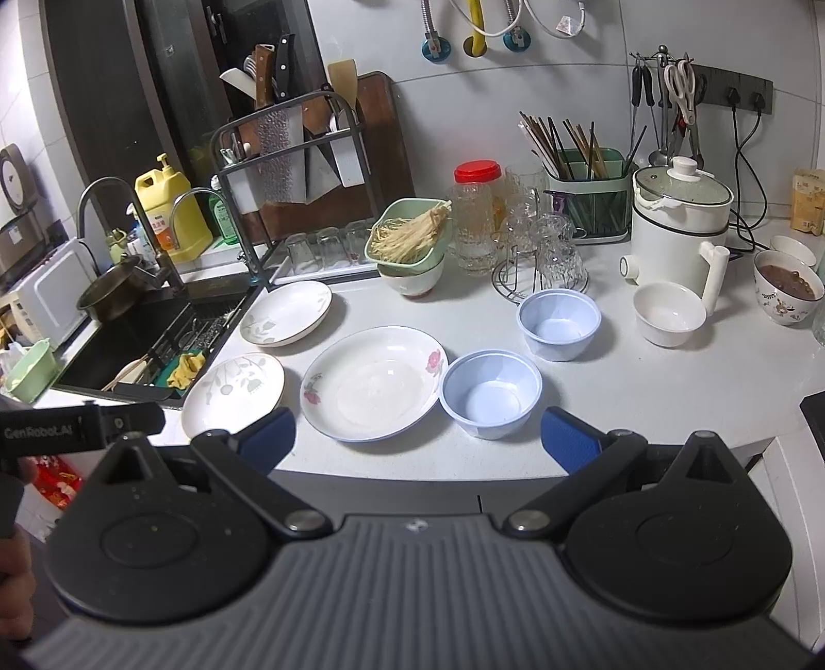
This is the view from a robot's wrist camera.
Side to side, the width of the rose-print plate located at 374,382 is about 7.9 inches.
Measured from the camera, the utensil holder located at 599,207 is 25.9 inches away.
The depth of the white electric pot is 16.7 inches.
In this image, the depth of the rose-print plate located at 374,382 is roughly 20.3 inches.
